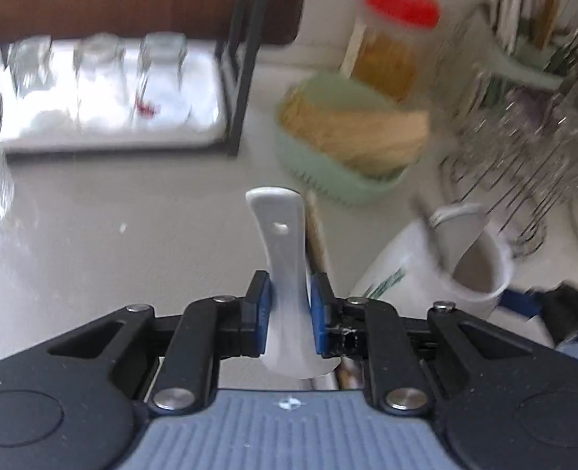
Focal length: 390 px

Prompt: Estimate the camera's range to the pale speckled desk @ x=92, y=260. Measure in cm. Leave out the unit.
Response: 30.3

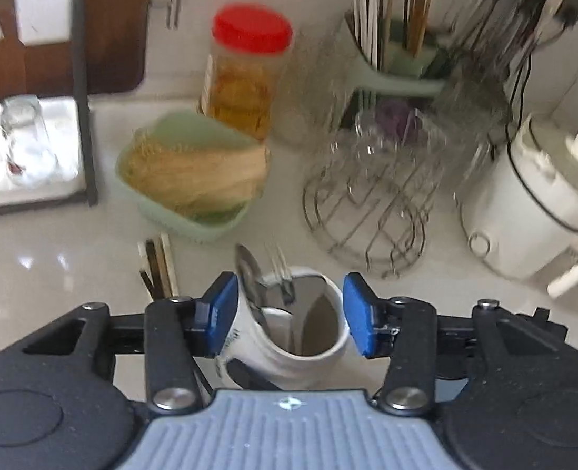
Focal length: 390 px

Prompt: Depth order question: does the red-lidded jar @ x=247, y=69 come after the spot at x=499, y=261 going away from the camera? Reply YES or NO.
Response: NO

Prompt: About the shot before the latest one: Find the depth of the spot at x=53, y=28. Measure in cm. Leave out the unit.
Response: 30.3

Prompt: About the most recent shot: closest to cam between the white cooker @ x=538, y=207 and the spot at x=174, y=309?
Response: spot at x=174, y=309

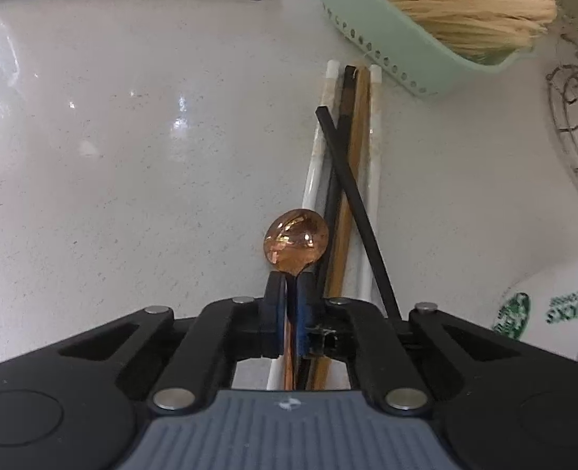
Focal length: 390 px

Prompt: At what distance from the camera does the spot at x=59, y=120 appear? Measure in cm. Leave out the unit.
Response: 18.8

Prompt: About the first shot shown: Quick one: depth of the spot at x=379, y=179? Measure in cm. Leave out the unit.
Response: 37.2

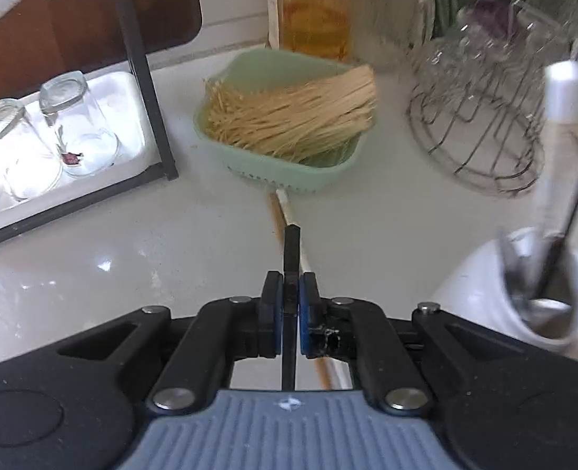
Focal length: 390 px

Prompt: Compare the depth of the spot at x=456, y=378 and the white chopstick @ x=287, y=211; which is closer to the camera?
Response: spot at x=456, y=378

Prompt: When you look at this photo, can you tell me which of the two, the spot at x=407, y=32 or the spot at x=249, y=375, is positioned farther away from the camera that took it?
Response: spot at x=407, y=32

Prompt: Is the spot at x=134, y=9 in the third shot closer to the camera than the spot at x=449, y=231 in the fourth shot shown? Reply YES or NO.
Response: YES

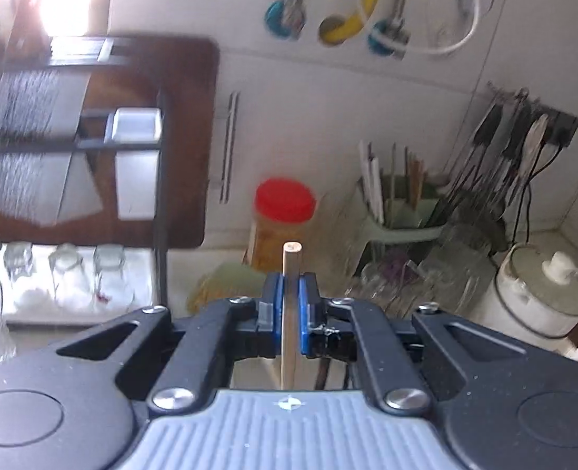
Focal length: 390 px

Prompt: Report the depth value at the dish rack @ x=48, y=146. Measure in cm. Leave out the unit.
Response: 32.7

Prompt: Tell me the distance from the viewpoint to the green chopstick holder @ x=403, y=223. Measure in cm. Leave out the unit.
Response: 65.7

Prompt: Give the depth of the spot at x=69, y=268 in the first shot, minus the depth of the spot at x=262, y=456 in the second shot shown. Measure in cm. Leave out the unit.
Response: 24.1

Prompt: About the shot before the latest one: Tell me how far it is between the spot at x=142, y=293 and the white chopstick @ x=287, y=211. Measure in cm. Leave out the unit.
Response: 13.8

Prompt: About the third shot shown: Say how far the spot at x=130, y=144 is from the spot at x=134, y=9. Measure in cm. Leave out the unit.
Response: 10.5

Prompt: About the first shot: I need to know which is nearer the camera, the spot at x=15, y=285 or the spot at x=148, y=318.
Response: spot at x=148, y=318

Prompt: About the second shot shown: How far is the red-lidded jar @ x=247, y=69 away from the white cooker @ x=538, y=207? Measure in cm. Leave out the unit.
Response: 38.6

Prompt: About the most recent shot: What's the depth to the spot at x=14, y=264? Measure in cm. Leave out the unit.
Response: 46.3

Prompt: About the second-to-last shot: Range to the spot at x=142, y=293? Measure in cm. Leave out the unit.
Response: 29.6

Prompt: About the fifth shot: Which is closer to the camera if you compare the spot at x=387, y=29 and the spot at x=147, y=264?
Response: spot at x=387, y=29

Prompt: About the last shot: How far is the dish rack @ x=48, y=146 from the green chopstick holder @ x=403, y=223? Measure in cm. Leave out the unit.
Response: 54.6

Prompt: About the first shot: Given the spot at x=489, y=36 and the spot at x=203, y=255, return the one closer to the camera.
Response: spot at x=203, y=255

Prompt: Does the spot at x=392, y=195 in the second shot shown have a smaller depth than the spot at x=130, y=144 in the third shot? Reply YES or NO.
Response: NO

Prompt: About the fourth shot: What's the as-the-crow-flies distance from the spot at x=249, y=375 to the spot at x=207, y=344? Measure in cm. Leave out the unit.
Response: 20.5

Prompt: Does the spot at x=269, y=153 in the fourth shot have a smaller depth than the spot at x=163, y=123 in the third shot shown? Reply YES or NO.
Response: NO

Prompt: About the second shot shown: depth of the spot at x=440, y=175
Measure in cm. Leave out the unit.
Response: 46.8

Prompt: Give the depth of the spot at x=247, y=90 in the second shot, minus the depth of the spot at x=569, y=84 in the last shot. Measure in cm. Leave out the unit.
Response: -26.5

